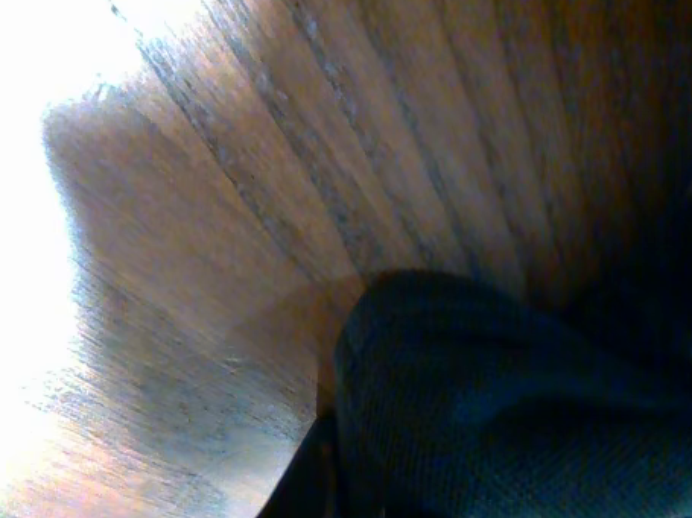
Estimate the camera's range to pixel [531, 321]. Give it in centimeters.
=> Estimated at 9 centimeters.
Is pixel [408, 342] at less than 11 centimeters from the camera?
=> Yes
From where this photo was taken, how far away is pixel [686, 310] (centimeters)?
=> It's roughly 9 centimeters from the lens.
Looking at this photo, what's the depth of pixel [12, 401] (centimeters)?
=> Estimated at 7 centimeters.
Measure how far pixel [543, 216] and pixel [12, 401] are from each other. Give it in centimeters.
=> 9 centimeters
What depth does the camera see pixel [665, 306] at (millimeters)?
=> Looks like 91 millimeters.
